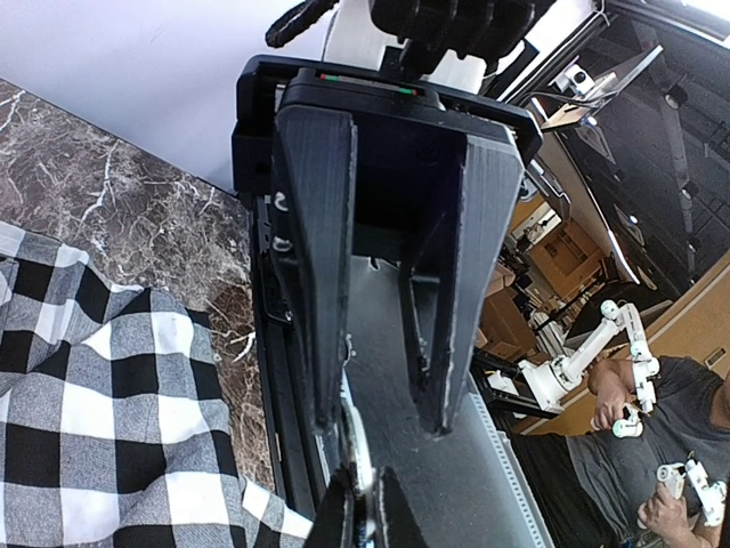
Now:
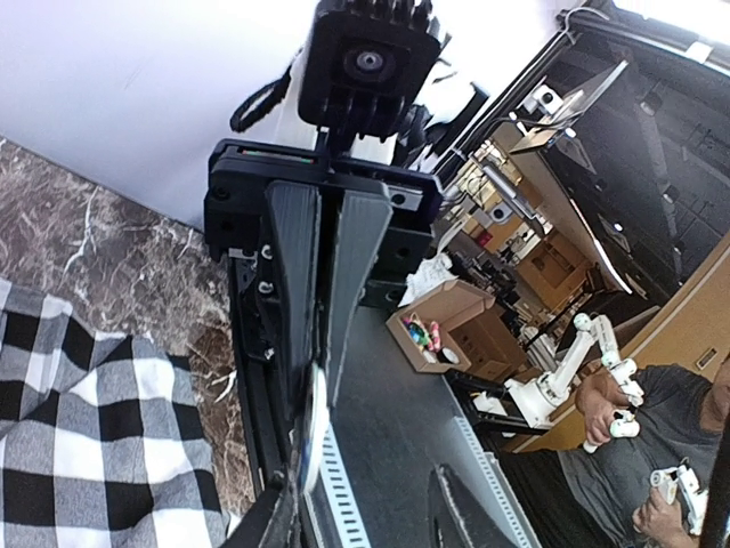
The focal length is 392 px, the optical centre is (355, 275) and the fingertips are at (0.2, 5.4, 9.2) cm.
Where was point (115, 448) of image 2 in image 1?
[128, 404]
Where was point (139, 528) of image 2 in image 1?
[150, 491]
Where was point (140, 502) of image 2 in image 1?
[152, 464]
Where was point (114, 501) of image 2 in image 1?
[124, 462]
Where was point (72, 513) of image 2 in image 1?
[78, 473]
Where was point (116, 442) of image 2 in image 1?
[129, 399]
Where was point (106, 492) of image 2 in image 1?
[116, 452]
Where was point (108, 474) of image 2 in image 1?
[119, 432]
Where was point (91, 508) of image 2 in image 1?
[99, 468]
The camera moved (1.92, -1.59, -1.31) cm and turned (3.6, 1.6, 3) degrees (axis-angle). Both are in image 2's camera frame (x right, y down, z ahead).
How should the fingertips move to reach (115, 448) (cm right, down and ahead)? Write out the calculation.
In image 1: (128, 404)
Lens distortion: too large to triangulate
Depth ≈ 24.6 cm
Right of the camera ≈ -18.7 cm
Down from the camera ≈ 13.5 cm
From the fingertips = (right, down, depth) - fingertips = (-18.7, 13.5, 24.6) - (0.2, 5.4, 9.2) = (-18.9, 8.1, 15.4) cm
Would the fingertips close on that exact spot? no
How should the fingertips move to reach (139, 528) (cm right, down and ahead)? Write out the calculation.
In image 1: (150, 491)
Lens distortion: too large to triangulate
Depth ≈ 19.6 cm
Right of the camera ≈ -14.4 cm
Down from the camera ≈ 16.8 cm
From the fingertips = (right, down, depth) - fingertips = (-14.4, 16.8, 19.6) - (0.2, 5.4, 9.2) = (-14.6, 11.4, 10.4) cm
Would the fingertips close on that exact spot? no
